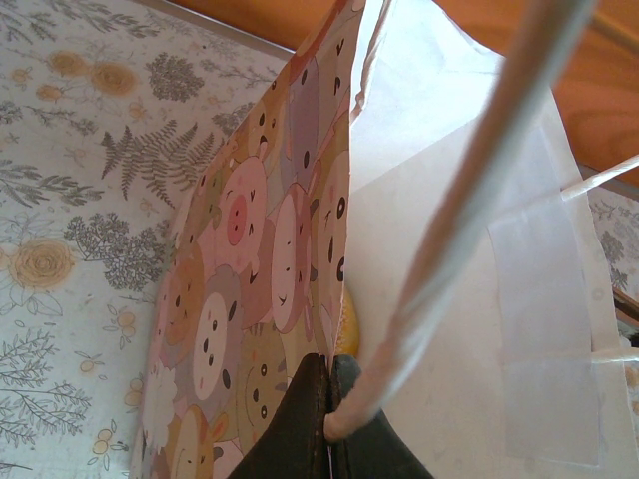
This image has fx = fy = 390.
- Looking at this photo, what's the depth of the surface at [127, 459]? I need it in cm.
- About 28.3 centimeters.
- Compute the depth of the surface at [171, 148] in camera coordinates. I need it in cm.
- About 38.2 centimeters.
- How much distance lies between the surface at [171, 148] and the surface at [42, 205], point to point? I need it in cm.
- About 12.1 centimeters.
- What's the camera's distance to the surface at [439, 20]? I need it in cm.
- About 14.8 centimeters.
- Compute the depth of the surface at [150, 168] in camera coordinates. I need it in cm.
- About 36.6 centimeters.
